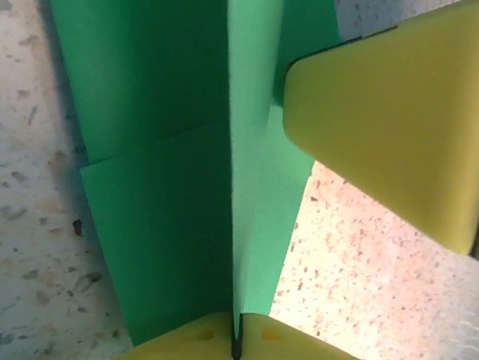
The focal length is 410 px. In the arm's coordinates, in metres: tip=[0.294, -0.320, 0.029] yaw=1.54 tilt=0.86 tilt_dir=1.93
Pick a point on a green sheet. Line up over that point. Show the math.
Green sheet: pixel (177, 27)
Spot straight below the gripper: (185, 308)
Gap right in the picture ≈ -0.006 m
Gap up in the picture ≈ 0.068 m
Picture right, in the arm's axes = (cos(yaw), sin(yaw)) = (cos(1.54), sin(1.54)) = (0.031, 1.000)
Picture up, in the arm's axes = (-sin(yaw), cos(yaw)) = (-1.000, 0.031)
Move = gap right · picture right + gap up · picture up = -0.006 · (0.031, 1.000) + 0.068 · (-1.000, 0.031) = (-0.068, -0.004) m
New position = tip + move = (0.294, -0.320) + (-0.068, -0.004) = (0.226, -0.324) m
Distance to move = √((-0.068)² + (-0.004)²) = 0.068 m
Lined up to begin with (within 0.02 m)? 0.068 ≥ 0.02, so no
